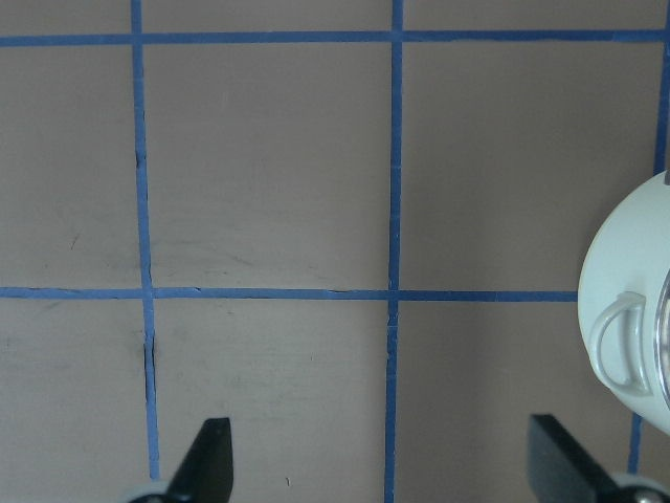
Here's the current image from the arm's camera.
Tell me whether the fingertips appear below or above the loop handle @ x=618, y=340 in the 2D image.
Below
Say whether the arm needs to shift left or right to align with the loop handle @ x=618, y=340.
Right
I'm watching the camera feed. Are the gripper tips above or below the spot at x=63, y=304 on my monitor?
Below
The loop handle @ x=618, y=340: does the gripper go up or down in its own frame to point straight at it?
Down
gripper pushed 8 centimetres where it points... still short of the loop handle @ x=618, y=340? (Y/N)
Y
